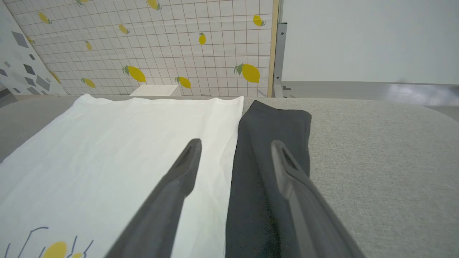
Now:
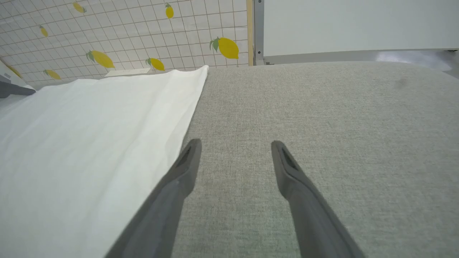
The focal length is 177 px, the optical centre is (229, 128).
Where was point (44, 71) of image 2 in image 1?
[82, 79]
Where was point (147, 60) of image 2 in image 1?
[176, 78]
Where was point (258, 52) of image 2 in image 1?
[276, 77]
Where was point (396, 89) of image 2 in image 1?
[402, 130]
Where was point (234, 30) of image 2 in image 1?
[258, 58]
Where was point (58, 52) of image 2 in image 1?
[98, 65]
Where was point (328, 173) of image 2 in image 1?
[344, 194]
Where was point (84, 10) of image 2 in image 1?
[128, 32]
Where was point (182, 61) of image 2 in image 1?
[208, 81]
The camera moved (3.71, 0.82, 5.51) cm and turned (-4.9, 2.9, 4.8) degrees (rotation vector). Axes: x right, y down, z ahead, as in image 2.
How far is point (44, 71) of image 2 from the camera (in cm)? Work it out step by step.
Same point in image 1: (82, 79)
Lens distortion: too large to triangulate
Depth ≈ 88.1 cm
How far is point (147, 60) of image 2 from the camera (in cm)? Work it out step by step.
Same point in image 1: (176, 78)
Lens distortion: small
Without the rotation = (176, 78) rotated by (4.9, -2.9, -4.8) degrees = (160, 65)
Parallax in x = 160 − 147 = 13 px
Pixels from centre = 160 − 229 = -69 px
Depth = (focal length × move right − pixels from centre × move ahead) / parallax = (177 × 3.71 − (-69) × 5.51) / 13 = (656.67 − (-380.19)) / 13 = 1036.86 / 13 = 79.8 cm
